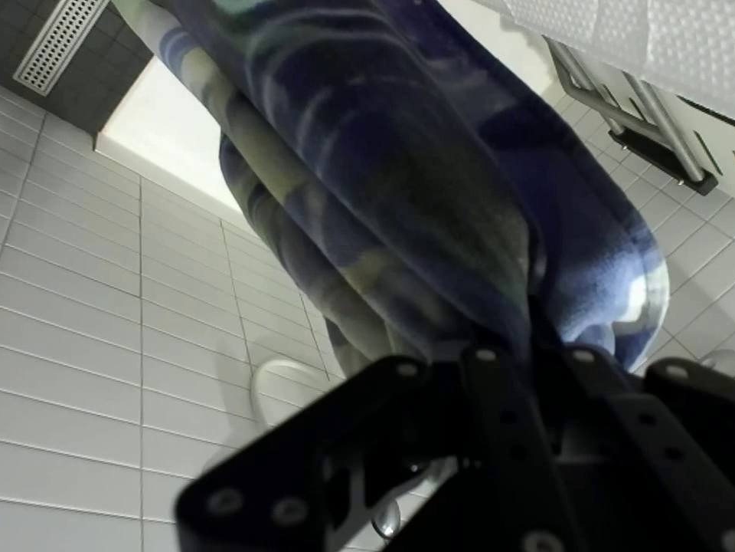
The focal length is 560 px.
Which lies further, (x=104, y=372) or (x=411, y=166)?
(x=104, y=372)

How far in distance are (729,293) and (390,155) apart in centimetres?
120.5

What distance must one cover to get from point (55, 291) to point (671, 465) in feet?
3.32

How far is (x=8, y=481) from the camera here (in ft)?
2.16

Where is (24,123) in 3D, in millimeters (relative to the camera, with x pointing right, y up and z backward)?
(-726, 324, -1244)

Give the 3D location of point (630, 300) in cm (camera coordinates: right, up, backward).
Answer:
(7.6, -0.7, -15.7)

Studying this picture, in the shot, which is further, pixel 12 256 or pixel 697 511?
pixel 12 256

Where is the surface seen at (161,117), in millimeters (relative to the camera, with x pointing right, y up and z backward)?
(-512, 395, -1437)

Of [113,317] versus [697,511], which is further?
[113,317]

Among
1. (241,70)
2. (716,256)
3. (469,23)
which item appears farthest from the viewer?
(469,23)

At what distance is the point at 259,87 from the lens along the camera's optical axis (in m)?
0.18

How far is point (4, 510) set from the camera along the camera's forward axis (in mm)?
633

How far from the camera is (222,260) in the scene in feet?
4.69

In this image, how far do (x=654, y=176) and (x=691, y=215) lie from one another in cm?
16.4

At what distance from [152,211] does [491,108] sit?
1.30 metres

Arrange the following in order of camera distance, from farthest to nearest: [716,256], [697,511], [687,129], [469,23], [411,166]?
[469,23]
[716,256]
[687,129]
[411,166]
[697,511]

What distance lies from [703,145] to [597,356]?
1073 mm

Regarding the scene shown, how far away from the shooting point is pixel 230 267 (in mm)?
1429

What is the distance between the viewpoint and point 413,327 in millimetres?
153

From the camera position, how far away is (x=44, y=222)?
3.423ft

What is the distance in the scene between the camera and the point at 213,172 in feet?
5.14

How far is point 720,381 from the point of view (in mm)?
113
